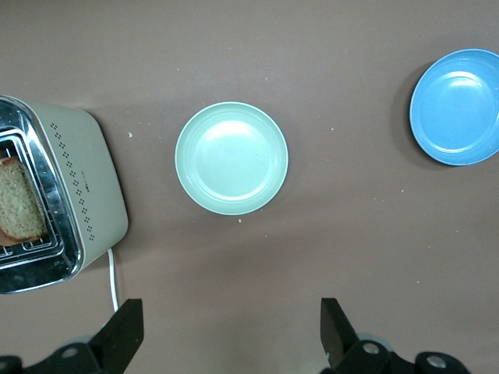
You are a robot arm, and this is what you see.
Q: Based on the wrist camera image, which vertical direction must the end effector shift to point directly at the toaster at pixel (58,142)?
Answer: Shift up.
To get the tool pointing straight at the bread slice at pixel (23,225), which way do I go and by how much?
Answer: The move is 273mm to the left and 0mm up.
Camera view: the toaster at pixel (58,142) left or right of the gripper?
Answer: left
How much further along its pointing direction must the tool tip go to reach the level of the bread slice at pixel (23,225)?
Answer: Something like 207mm.
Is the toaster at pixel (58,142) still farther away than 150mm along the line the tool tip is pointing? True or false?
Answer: True
